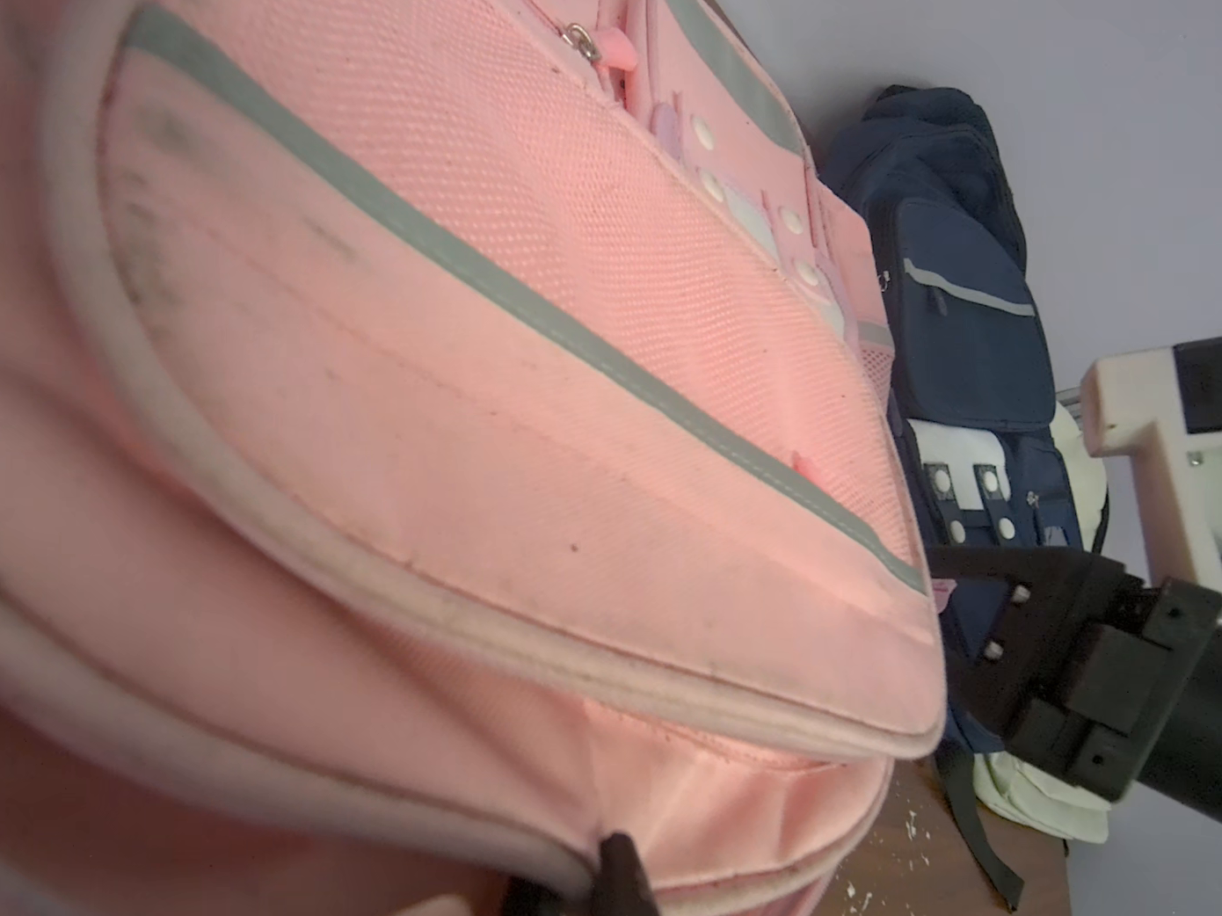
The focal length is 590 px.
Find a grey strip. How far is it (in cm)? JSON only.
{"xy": [160, 32], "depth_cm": 7.9}
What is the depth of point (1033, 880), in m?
0.467
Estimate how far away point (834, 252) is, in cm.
31.0
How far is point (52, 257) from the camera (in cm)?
6.5
